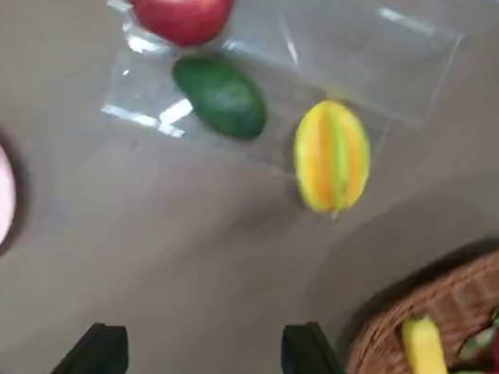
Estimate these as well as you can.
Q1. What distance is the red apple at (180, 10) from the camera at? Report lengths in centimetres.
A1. About 22.6 centimetres.

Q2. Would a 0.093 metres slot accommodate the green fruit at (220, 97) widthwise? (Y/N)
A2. Y.

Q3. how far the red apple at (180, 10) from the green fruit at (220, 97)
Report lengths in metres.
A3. That's roughly 0.094 metres.

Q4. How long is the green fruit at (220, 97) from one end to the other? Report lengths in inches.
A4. Roughly 3.9 inches.

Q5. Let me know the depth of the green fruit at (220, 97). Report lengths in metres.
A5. 0.314 metres or so.

